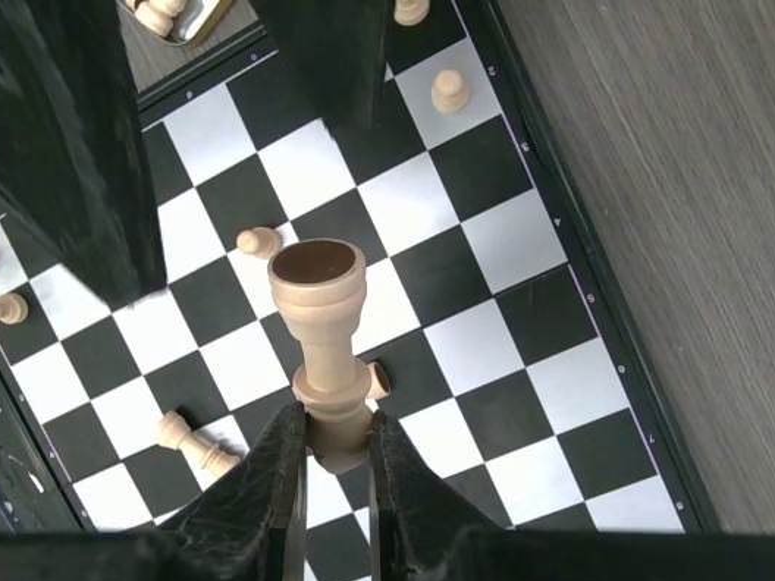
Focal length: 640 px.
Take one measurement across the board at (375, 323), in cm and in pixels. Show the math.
Physical size ≈ 30.3 cm
Edges: (50, 470), (585, 230)
Apparent size = √((585 − 50)² + (470 − 230)²) = 586 px
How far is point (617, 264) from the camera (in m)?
0.297
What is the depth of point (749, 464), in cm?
30.3
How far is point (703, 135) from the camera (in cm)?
28.0
